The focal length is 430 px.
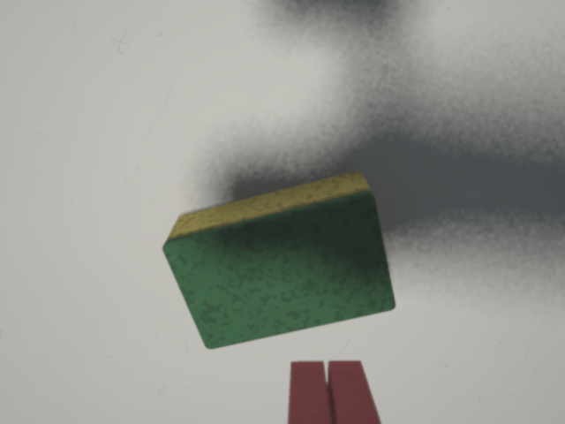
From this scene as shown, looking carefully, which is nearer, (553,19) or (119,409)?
(553,19)

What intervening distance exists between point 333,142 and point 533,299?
0.153m

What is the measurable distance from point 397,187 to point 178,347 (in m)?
0.162

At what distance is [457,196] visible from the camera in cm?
22.1

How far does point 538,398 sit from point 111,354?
277 mm

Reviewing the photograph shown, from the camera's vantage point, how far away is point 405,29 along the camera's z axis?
0.189 m

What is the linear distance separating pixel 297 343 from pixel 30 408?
7.30 inches

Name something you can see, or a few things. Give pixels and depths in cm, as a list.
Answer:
- sponge (282, 261): 19.8 cm

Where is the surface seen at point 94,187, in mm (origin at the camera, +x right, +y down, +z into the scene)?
(-97, -12, 219)

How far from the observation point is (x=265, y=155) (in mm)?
212

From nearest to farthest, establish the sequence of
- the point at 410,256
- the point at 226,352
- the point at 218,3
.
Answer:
the point at 218,3 < the point at 410,256 < the point at 226,352

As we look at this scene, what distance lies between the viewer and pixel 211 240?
0.193 metres

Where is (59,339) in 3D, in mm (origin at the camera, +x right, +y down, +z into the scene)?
(-136, 78, 259)

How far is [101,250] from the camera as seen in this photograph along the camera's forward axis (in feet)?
0.767

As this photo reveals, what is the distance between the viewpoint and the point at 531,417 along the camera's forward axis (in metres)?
0.287

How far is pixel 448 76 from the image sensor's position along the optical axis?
197 mm

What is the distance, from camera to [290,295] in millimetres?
206

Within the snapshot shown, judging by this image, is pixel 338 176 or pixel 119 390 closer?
pixel 338 176
